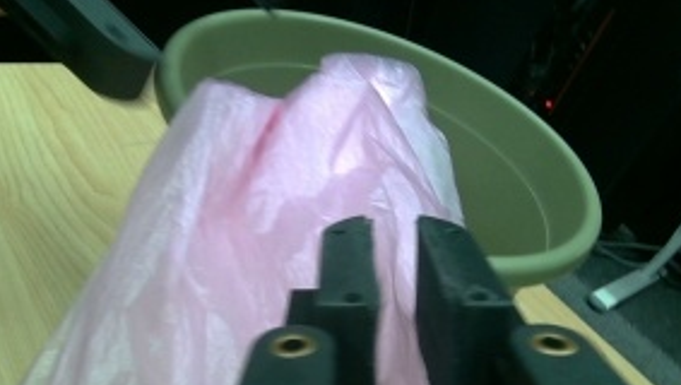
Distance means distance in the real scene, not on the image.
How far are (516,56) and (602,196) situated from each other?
53.1cm

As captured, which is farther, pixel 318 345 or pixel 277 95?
pixel 277 95

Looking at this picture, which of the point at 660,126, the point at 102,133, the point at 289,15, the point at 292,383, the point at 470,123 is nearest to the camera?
the point at 292,383

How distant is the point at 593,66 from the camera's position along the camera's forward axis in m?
1.876

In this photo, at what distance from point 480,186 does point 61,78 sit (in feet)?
1.449

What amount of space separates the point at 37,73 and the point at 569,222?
1.710 ft

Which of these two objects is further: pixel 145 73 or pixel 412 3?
pixel 412 3

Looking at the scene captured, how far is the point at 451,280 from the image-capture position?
0.080 m

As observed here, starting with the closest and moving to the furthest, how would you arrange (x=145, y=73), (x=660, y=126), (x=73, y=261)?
(x=145, y=73) < (x=73, y=261) < (x=660, y=126)

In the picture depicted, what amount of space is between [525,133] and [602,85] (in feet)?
5.644

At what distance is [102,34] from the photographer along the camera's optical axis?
12.4 cm

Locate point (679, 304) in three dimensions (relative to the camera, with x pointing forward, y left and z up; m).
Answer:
(1.797, -1.203, -0.396)

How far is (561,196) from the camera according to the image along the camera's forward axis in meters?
0.274

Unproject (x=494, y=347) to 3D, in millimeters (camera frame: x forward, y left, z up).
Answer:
(72, -22, -22)

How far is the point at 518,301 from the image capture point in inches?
19.25

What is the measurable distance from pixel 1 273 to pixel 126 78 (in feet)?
0.933

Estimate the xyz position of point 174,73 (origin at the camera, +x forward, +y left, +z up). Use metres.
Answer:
(0.212, 0.066, 0.047)

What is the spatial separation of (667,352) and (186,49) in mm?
1804

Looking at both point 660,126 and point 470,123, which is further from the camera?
point 660,126

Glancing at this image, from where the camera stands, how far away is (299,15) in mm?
316

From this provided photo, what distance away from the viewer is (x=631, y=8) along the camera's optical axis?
5.779 ft

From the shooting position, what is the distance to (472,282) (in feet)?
0.258

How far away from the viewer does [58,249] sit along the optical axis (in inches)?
14.77
